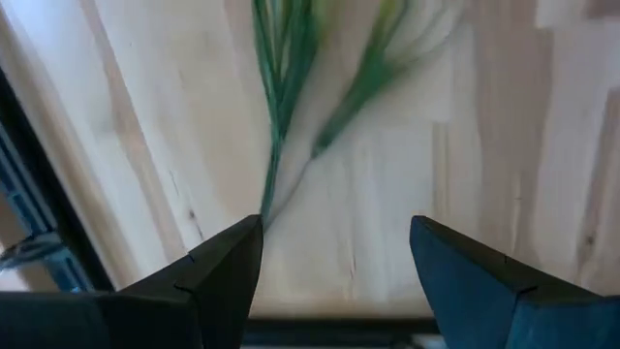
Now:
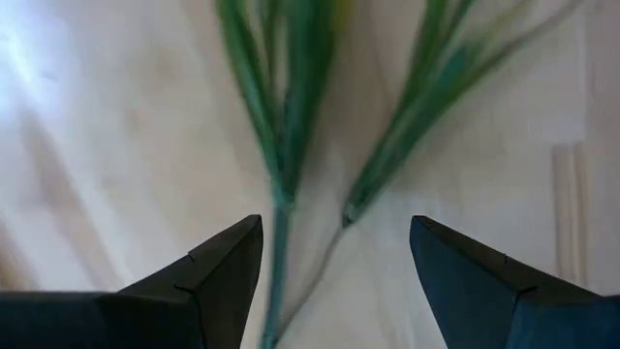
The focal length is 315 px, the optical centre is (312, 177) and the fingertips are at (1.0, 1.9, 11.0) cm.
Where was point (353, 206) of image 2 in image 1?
[319, 145]
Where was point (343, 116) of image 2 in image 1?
[318, 88]
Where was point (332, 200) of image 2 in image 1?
[307, 138]
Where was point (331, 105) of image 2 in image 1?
[312, 80]
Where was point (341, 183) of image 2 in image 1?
[313, 128]
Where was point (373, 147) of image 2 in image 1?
[333, 109]
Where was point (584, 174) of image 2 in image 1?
[449, 140]
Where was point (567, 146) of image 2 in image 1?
[441, 123]
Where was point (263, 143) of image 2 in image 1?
[269, 102]
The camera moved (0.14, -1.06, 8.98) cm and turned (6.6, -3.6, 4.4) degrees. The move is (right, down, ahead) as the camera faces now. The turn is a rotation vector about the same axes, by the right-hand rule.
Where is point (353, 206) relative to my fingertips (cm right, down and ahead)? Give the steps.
Match in image 1: (319, 145)
Lens distortion: small
With the camera's turn undone = (319, 145) rotated by (-6.6, 3.6, -4.4) degrees = (338, 180)
Parallax in y = 180 - 206 = -26 px
Pixels from centre = 180 - 177 = 3 px
Depth = (focal length * move down - pixels from centre * move ahead) / parallax = (315 * (-1.06) - 3 * 8.98) / (-26) = (-333.9 - 26.94) / (-26) = -360.84 / (-26) = 13.9 cm
Right of the camera = (x - centre x) * depth / focal length = (353 - 312) * 13.9 / 315 = 1.8 cm
Down from the camera = (y - centre y) * depth / focal length = (206 - 177) * 13.9 / 315 = 1.3 cm
From the fingertips = (right, down, depth) - fingertips = (1.8, 1.3, 13.9) - (1.0, 1.9, 11.0) = (0.8, -0.6, 2.9) cm
Between the fingers? no
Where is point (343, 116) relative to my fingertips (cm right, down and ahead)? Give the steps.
Match in image 1: (318, 88)
Lens distortion: small, but there's too little parallax to triangulate reliably
Estimated depth ~ 12.3 cm
Right of the camera = (x - centre x) * depth / focal length = (343 - 312) * 12.3 / 315 = 1.2 cm
Down from the camera = (y - centre y) * depth / focal length = (116 - 177) * 12.3 / 315 = -2.4 cm
From the fingertips = (right, down, depth) - fingertips = (1.2, -2.4, 12.3) - (1.0, 1.9, 11.0) = (0.2, -4.3, 1.3) cm
Between the fingers? no
